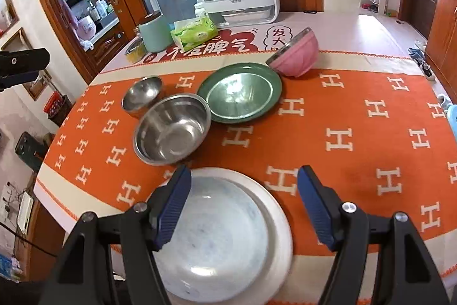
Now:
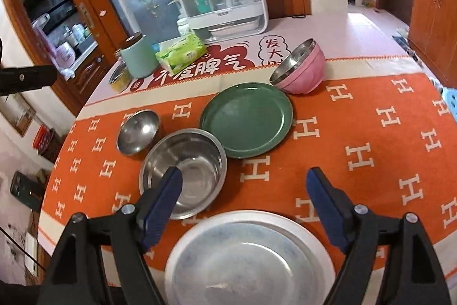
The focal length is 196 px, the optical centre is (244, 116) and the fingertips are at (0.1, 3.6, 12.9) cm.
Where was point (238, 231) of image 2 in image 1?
[210, 186]
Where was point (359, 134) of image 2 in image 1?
[343, 119]
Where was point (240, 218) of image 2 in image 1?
[216, 175]
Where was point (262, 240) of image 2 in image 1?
[230, 199]
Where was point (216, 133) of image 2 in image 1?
[209, 101]
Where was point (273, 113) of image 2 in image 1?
[263, 89]
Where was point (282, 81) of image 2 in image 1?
[274, 61]
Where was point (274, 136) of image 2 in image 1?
[259, 108]
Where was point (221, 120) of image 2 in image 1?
[216, 91]
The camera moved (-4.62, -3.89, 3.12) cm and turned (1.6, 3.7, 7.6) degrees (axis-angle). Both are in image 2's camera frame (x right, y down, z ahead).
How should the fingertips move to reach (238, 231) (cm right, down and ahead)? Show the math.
Match in image 1: (210, 186)
Lens distortion: too large to triangulate
Depth by eye ≈ 23.3 cm
Right of the camera ≈ -0.8 cm
Down from the camera ≈ 15.6 cm
From the fingertips = (right, down, depth) − fingertips = (-0.8, 15.6, 23.3) − (0.1, 3.6, 12.9) = (-0.9, 12.0, 10.4) cm
Would the fingertips close on that exact spot? no
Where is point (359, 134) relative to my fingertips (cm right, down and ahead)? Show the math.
Match in image 1: (343, 119)
Lens distortion: too large to triangulate
Depth by eye ≈ 30.0 cm
Right of the camera ≈ 20.3 cm
Down from the camera ≈ 3.1 cm
From the fingertips = (right, down, depth) − fingertips = (20.3, 3.1, 30.0) − (0.1, 3.6, 12.9) = (20.2, -0.5, 17.1) cm
Would the fingertips close on that exact spot? no
